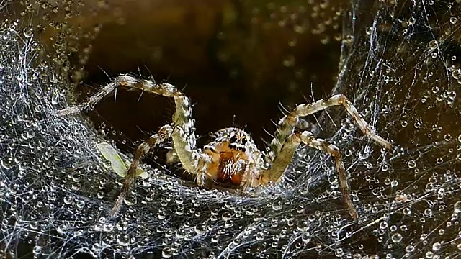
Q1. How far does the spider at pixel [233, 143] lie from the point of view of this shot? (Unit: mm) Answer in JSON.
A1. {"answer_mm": 75}

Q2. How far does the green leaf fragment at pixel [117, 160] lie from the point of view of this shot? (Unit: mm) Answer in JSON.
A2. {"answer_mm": 71}

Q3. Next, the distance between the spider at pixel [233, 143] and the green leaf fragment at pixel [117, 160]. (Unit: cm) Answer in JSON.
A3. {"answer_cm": 1.0}

